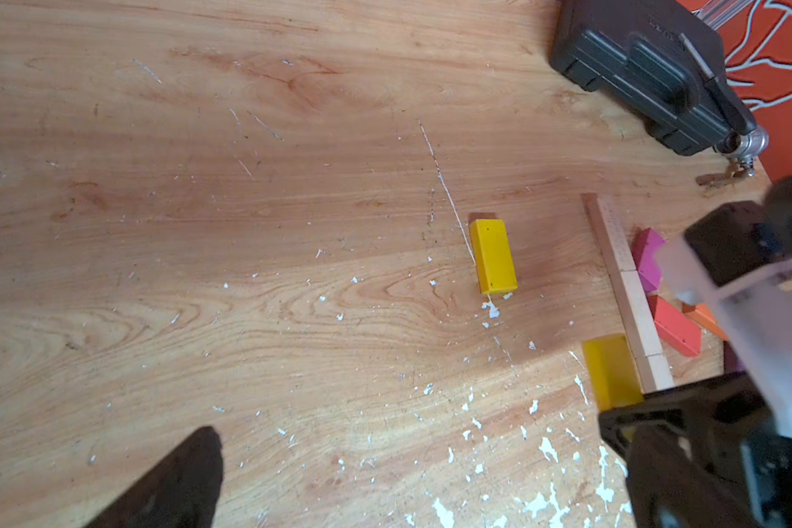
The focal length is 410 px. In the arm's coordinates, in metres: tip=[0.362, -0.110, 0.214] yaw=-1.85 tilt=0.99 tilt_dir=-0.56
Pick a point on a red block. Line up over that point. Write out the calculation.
Red block: pixel (681, 332)
Where the gripper would land: (304, 437)
Error right in the image ≈ 0.353 m
Error up in the image ≈ 0.085 m
Image right, in the arm's axes = (cos(yaw), sin(yaw)) = (cos(-1.85), sin(-1.85)) = (-0.276, -0.961)
Image up, in the arm's axes = (-sin(yaw), cos(yaw)) = (0.961, -0.276)
Move = error right * image right + error up * image up = 0.353 * (-0.276, -0.961) + 0.085 * (0.961, -0.276) = (-0.016, -0.363) m
Goal = tip + move = (0.362, -0.110) + (-0.016, -0.363) = (0.346, -0.473) m
Distance to move = sqrt((-0.016)^2 + (-0.363)^2) = 0.363 m
Already lined up (within 0.02 m)? 0.363 >= 0.02, so no
